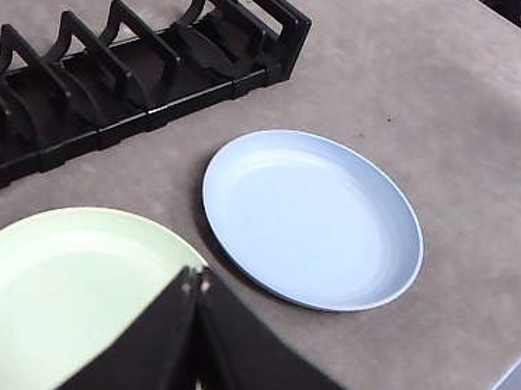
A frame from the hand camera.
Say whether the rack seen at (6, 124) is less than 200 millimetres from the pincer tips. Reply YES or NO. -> NO.
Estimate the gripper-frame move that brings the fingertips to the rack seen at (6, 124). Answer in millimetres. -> The TCP reaches the rack seen at (6, 124) after a tool-frame translation of 148 millimetres left, 76 millimetres down and 360 millimetres forward.
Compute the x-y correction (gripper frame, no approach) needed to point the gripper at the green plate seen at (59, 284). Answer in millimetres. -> Move the gripper 102 millimetres left and 183 millimetres down.
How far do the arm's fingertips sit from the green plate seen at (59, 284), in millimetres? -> Looks like 365 millimetres.
